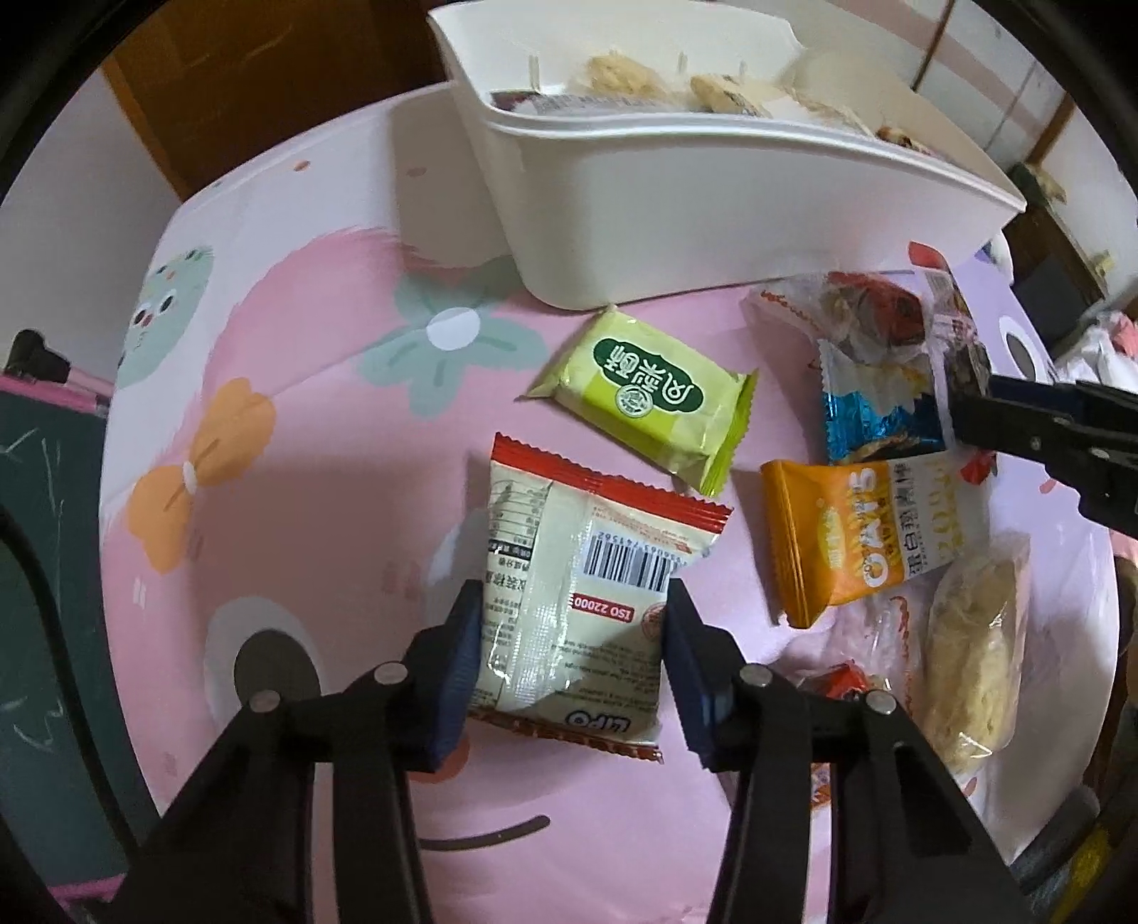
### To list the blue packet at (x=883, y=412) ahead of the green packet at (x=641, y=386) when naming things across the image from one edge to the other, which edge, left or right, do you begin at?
Right.

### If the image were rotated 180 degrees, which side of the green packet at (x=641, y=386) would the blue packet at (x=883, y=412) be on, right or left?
Left.

